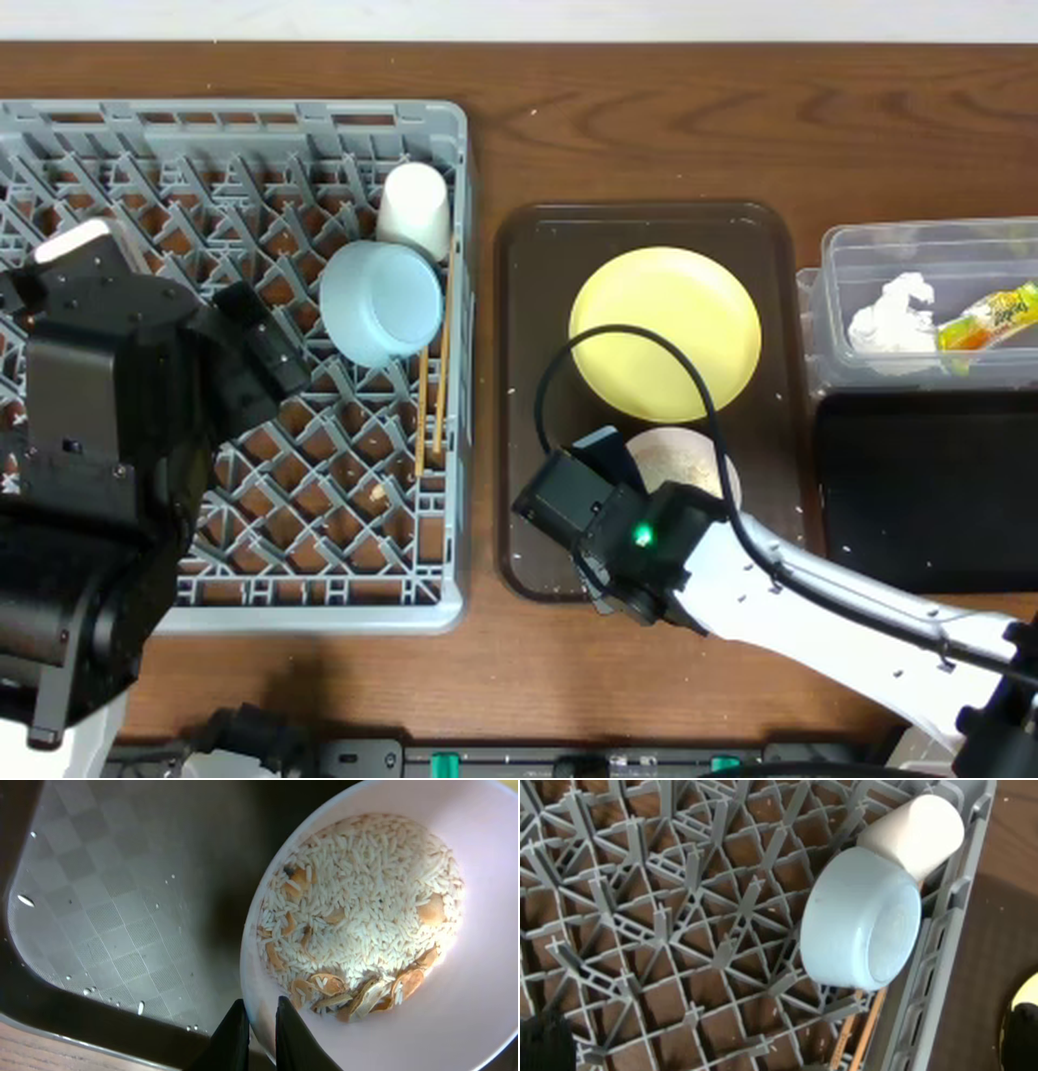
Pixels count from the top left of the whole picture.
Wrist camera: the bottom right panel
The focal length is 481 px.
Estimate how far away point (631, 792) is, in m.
0.475
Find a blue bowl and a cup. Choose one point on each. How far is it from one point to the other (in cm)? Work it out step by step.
Blue bowl: at (861, 918), depth ≈ 34.7 cm
Cup: at (916, 832), depth ≈ 41.3 cm
Gap in the image plane ≈ 8.8 cm
Depth gap = 41.3 - 34.7 = 6.6 cm
Distance = √(gap in the image plane² + depth gap²) = √(8.8² + 6.6²) = 11.0 cm
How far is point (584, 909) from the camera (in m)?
0.422
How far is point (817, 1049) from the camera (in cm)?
41.6
